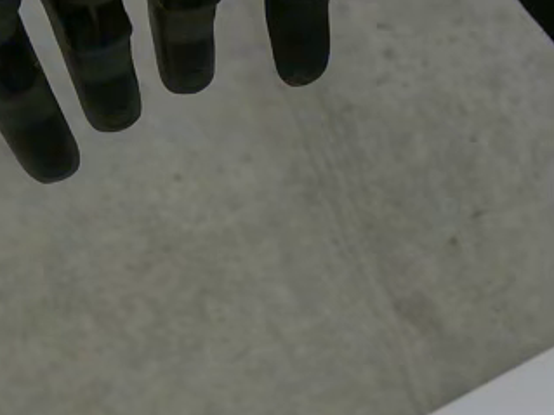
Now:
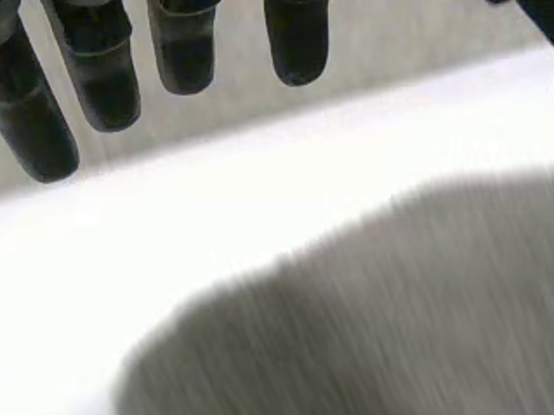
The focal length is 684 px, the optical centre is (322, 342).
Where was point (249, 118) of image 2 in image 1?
[548, 342]
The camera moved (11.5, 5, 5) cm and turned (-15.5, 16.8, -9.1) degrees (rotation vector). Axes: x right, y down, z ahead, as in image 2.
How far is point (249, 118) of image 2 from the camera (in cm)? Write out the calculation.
Match in image 1: (548, 342)
Lens distortion: small
With the camera's turn undone = (548, 342) rotated by (15.5, -16.8, 9.1) degrees = (355, 177)
Shift in x = 355 - 249 = 106 px
Pixels from centre = 355 - 322 = 33 px
Depth = (focal length * move right - pixels from centre * move ahead) / shift = (684 * 11.5 - 33 * 5) / 106 = (7866 - 165) / 106 = 7701 / 106 = 72.7 cm
